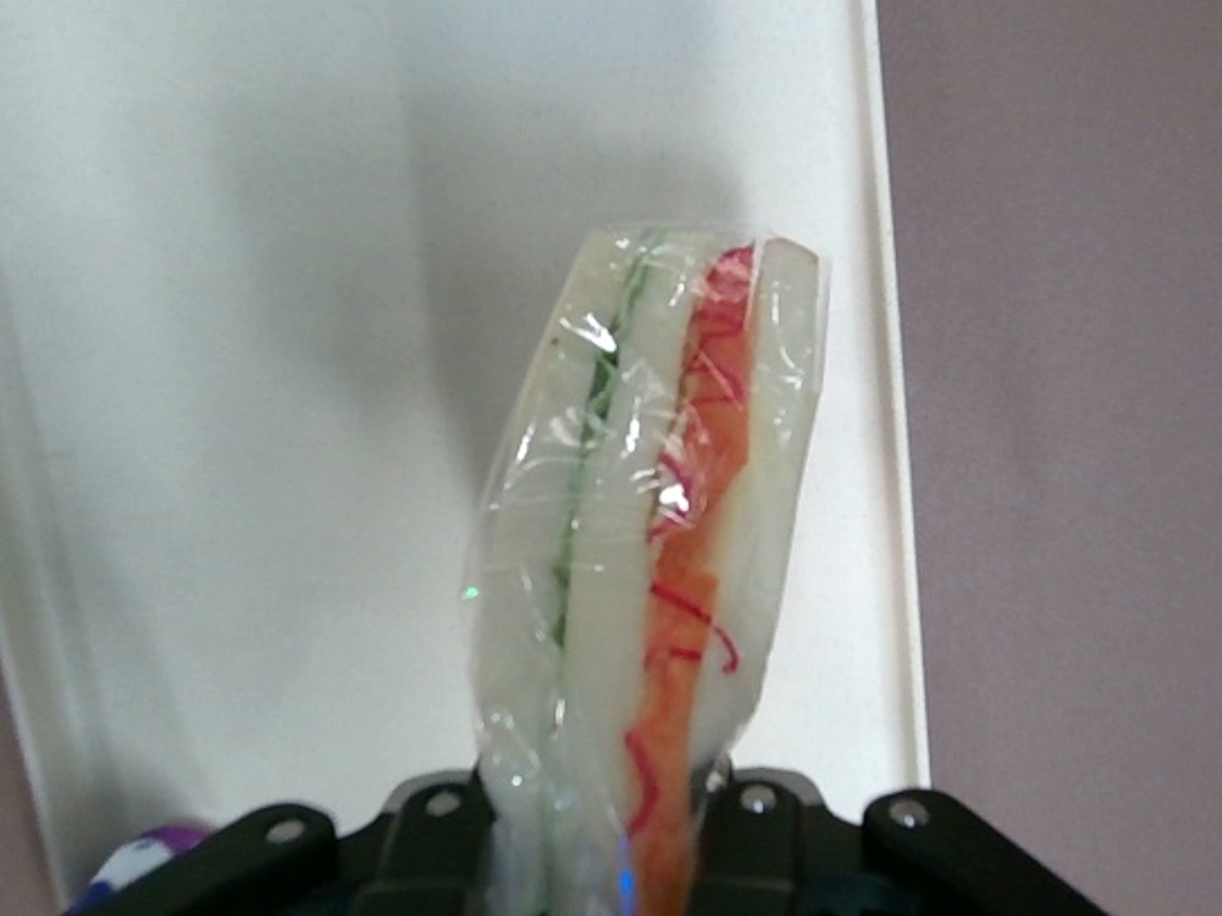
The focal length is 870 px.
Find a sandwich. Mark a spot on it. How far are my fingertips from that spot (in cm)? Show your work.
Where the fingertips would meet: at (617, 724), depth ~ 15.5 cm
Sandwich: at (642, 563), depth ~ 12.9 cm
Forward = object depth - fingertip depth = 12.9 - 15.5 = -2.6 cm
Right of the fingertips ~ 0.5 cm
Down from the fingertips ~ -3.3 cm
Straight-line distance = sqrt(forward**2 + right**2 + down**2) = sqrt((-2.6)**2 + 0.5**2 + (-3.3)**2) = 4.2 cm
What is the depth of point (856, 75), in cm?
22.6
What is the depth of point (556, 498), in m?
0.134
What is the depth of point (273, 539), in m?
0.257
